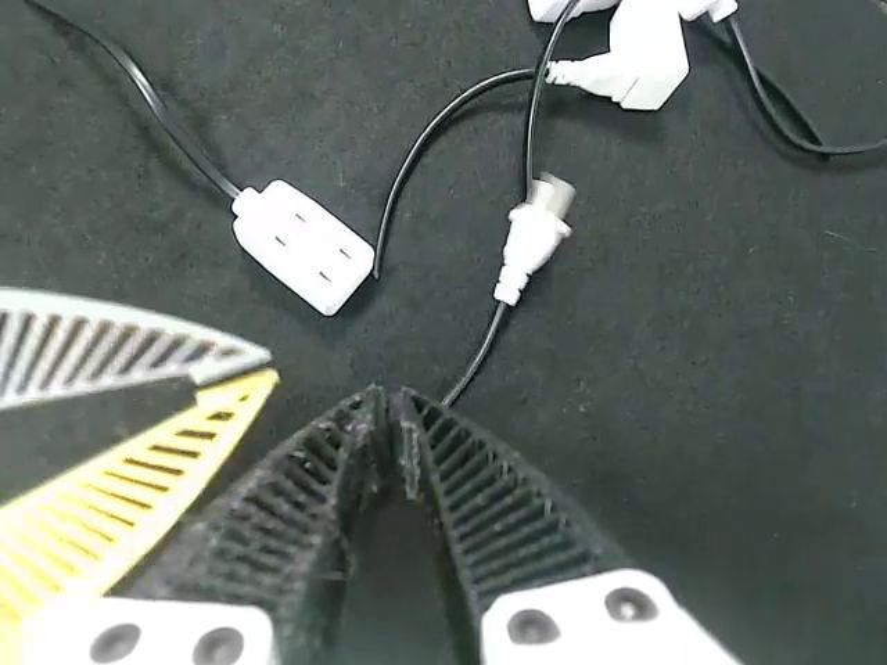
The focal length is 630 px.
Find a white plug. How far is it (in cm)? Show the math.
Location: (284, 229)
Edges: (240, 195), (356, 287)
Apparent size = √((356 − 240)² + (287 − 195)²) = 148 px
True size ≈ 5.8 cm
Depth = focal length × true size ÷ apparent size = 630 × 5.8 ÷ 148 = 24.7 cm
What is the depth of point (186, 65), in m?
0.267
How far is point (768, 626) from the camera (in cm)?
26.2
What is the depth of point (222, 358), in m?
0.114
